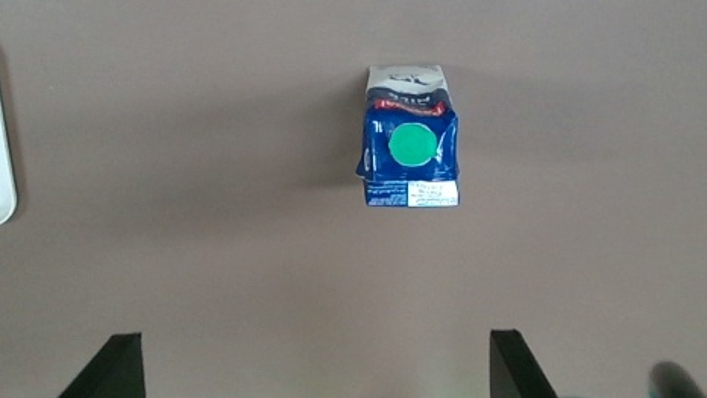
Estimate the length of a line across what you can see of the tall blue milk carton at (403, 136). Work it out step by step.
Physical size ≈ 7.0 cm
Edge pixels: (363, 136), (455, 136)
Apparent size = 455 − 363 = 92 px
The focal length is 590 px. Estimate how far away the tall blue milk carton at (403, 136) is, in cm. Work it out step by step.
Depth = focal length × physical size ÷ apparent size = 590 × 7.0 ÷ 92 = 44.9 cm
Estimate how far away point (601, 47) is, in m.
0.613
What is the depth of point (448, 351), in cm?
70.3
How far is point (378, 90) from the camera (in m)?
0.503
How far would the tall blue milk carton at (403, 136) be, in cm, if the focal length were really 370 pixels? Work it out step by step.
Depth = focal length × physical size ÷ apparent size = 370 × 7.0 ÷ 92 = 28.2 cm
